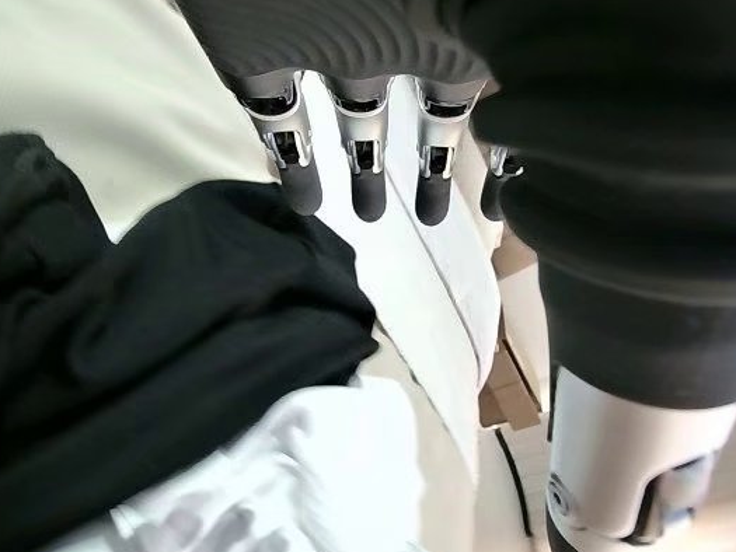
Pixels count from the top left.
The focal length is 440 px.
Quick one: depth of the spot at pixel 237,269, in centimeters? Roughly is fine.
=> Approximately 26 cm
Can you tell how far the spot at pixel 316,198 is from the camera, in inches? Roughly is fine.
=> Approximately 7 in
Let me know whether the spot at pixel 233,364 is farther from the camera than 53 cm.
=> No
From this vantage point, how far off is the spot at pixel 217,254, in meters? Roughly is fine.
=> Approximately 0.27 m
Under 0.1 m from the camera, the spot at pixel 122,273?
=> No
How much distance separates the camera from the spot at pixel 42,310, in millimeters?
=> Approximately 197 mm
